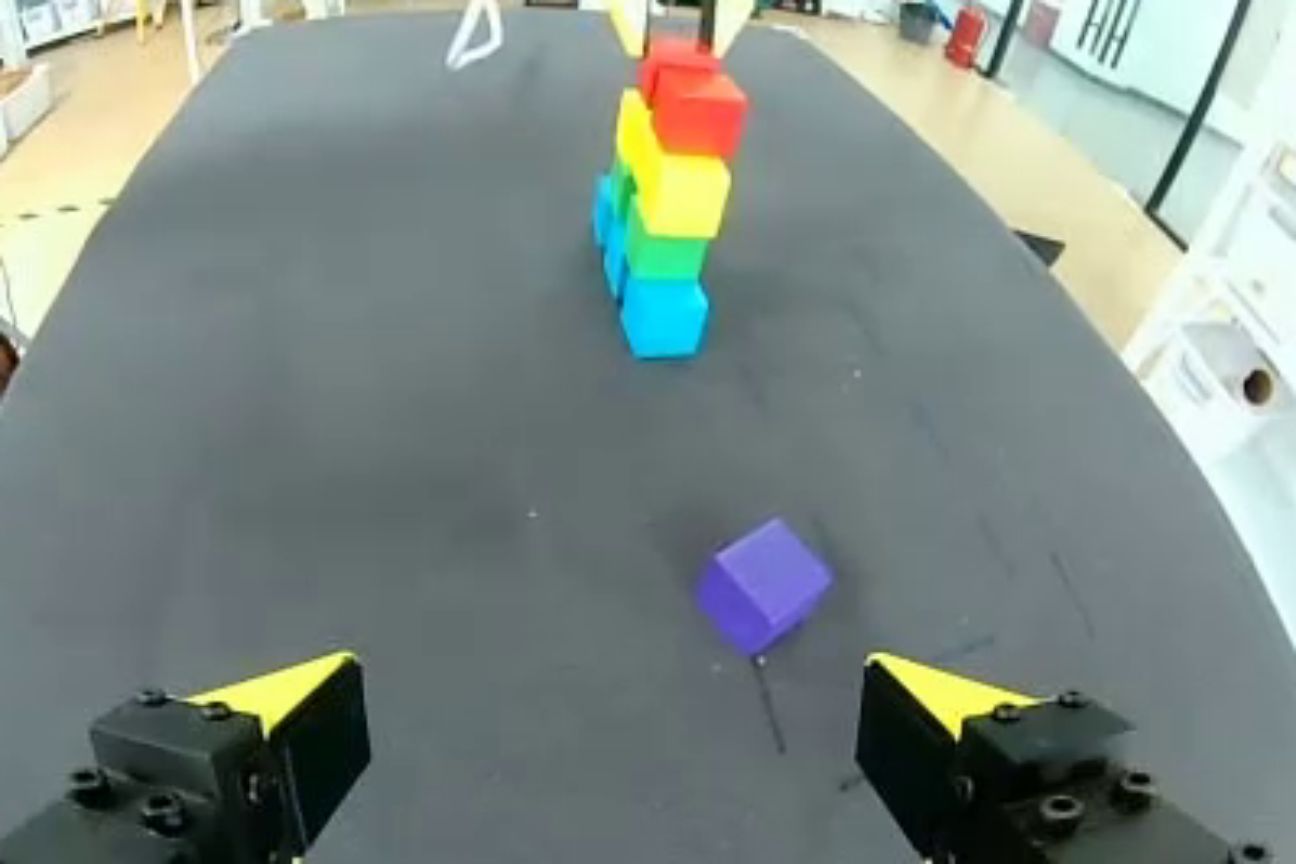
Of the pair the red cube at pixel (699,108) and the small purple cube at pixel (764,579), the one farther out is the red cube.
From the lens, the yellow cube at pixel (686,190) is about 0.267 m away.
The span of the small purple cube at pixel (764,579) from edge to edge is 0.040 m.
